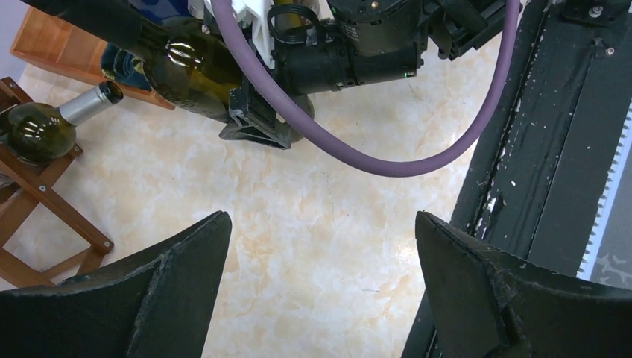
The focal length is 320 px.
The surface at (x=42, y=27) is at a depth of 50.0 cm.
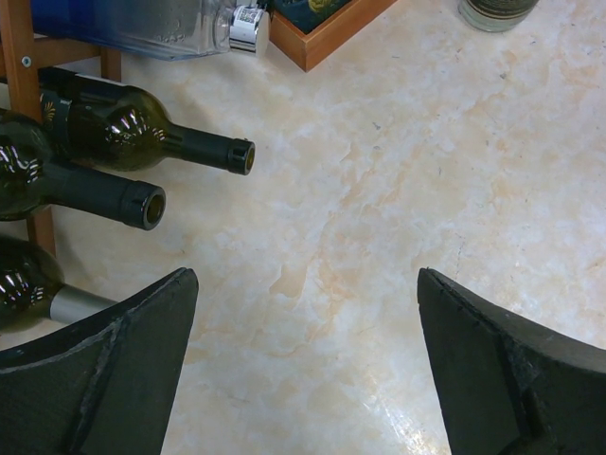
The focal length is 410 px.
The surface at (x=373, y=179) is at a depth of 42.0 cm.
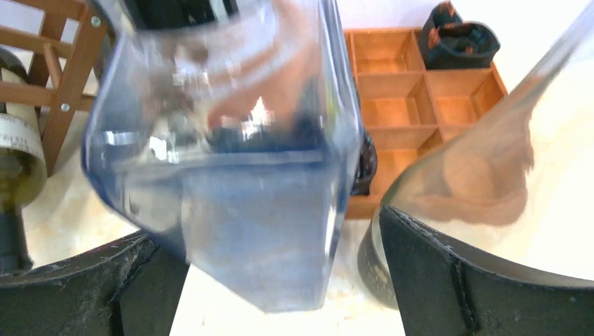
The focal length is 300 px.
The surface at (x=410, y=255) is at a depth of 11.1 cm.
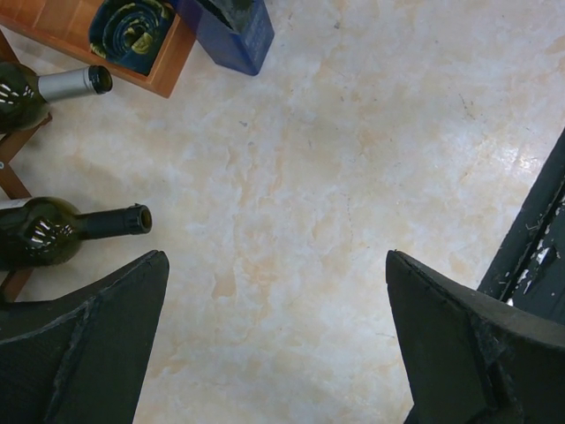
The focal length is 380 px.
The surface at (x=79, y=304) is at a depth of 9.0 cm.
